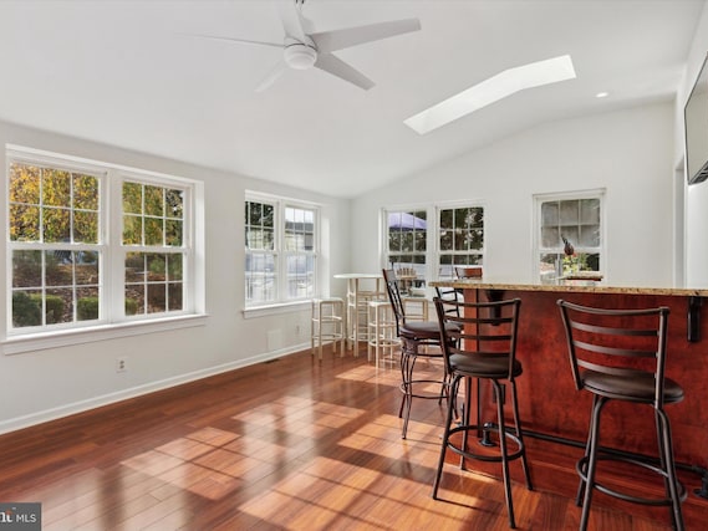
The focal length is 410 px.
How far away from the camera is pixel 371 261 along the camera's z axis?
650cm

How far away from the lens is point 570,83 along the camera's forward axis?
399cm

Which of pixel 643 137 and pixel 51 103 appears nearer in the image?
pixel 51 103

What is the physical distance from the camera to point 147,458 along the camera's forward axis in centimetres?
265

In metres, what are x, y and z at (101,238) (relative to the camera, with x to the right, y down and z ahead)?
(-2.29, -0.25, 3.74)

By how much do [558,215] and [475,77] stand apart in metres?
2.29

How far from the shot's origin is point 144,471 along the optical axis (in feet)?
8.16

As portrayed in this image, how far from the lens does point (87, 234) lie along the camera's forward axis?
3647mm

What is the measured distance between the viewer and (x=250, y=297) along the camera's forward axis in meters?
5.24

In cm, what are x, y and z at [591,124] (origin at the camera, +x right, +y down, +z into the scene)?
(273, -162, 476)

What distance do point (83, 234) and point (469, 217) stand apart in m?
4.48

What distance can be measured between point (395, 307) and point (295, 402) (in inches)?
49.4

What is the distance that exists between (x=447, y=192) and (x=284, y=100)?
292 centimetres

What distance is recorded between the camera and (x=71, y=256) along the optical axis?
139 inches

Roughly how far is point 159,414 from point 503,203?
4481 mm

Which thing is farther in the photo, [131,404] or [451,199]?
[451,199]

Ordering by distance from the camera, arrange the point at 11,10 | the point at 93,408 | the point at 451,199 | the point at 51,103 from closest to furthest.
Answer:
the point at 11,10
the point at 51,103
the point at 93,408
the point at 451,199

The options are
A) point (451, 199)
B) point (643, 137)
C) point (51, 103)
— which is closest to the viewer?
point (51, 103)

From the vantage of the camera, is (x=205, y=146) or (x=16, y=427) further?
(x=205, y=146)

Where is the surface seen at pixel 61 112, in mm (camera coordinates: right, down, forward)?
(-2161, -1132, 3051)

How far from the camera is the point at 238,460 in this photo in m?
2.62

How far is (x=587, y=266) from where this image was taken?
4.87 meters

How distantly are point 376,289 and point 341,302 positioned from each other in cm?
63
